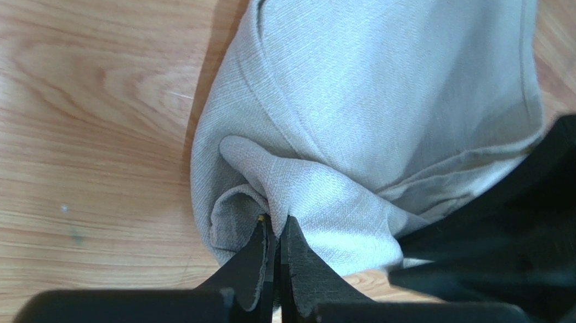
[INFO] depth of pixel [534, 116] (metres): 0.246
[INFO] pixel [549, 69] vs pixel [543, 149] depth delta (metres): 0.120
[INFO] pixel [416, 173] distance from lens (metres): 0.224
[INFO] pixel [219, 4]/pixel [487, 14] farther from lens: pixel [487, 14]
